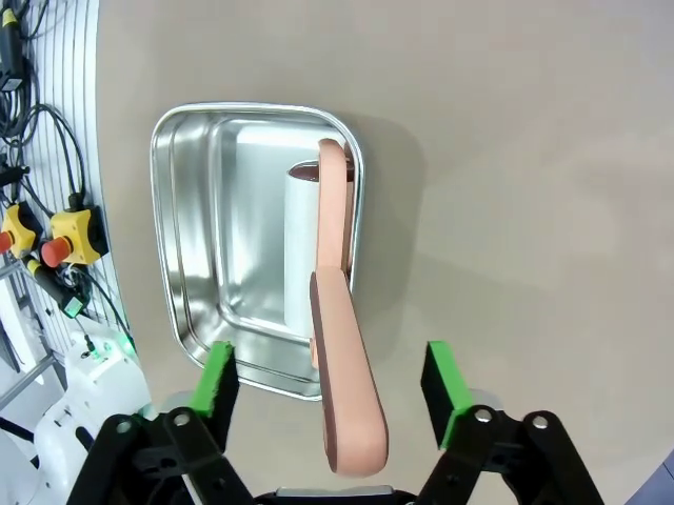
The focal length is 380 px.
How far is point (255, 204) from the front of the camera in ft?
0.851

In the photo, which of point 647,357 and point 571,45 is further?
point 647,357

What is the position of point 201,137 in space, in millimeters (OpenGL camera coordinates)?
(-90, 80, -232)

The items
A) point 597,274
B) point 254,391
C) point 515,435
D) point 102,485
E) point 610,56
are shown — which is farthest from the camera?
point 254,391

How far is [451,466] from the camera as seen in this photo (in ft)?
0.279

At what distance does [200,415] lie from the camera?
0.343 ft

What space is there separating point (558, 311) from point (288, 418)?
10.10 inches

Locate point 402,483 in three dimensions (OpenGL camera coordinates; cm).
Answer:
(6.6, -23.1, -34.3)

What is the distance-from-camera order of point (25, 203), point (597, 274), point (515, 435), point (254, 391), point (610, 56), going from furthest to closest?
point (25, 203)
point (254, 391)
point (597, 274)
point (610, 56)
point (515, 435)

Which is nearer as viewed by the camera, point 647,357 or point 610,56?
point 610,56

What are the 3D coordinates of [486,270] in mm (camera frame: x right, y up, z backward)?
(95, -7, -234)

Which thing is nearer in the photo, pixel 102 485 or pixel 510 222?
pixel 102 485

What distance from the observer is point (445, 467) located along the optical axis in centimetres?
8.5

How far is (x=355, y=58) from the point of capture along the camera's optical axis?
0.204 m

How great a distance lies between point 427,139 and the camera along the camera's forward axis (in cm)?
21.2

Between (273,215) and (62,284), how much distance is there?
1.772ft

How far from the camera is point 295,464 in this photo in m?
0.376

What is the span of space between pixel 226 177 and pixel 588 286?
25.8cm

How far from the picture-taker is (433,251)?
0.784 ft

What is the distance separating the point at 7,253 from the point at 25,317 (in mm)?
166

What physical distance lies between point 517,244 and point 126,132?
30.2 centimetres

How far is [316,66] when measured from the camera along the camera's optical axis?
0.211m

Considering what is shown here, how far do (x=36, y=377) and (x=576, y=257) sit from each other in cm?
110.9
